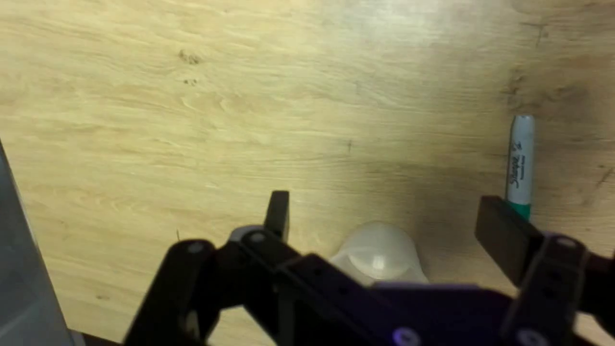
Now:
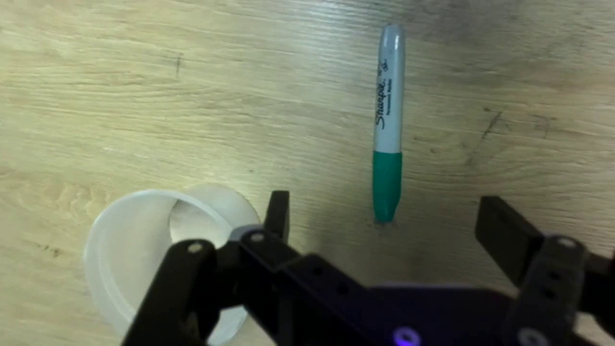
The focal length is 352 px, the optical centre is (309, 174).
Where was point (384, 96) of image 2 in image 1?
[518, 166]
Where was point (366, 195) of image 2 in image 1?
hidden
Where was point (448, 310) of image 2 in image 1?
on the gripper
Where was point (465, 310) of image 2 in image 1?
on the gripper
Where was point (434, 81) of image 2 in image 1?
[556, 148]
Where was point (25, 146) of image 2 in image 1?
[238, 201]
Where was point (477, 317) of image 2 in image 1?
on the gripper
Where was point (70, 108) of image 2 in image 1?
[269, 176]
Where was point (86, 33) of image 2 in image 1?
[279, 127]
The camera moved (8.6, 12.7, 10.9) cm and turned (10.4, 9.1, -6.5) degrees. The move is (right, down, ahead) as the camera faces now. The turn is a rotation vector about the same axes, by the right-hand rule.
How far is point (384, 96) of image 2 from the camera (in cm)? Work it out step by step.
Match in image 1: (518, 166)
Lens distortion: small
Corrected for the turn = (518, 166) rotated by (-10.4, -9.1, 6.5) degrees = (447, 248)
Shift in y = 248 − 96 = 152 px
Pixels from centre = 248 − 174 = 74 px
Depth = (focal length × move down − pixels from centre × move ahead) ÷ shift = (352 × 12.7 − 74 × 10.9) ÷ 152 = (4470.4 − 806.6) ÷ 152 = 3663.8 ÷ 152 = 24.1 cm
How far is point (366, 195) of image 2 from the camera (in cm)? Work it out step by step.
Match in image 1: hidden, so can't triangulate
Depth by eye ≈ 27.6 cm
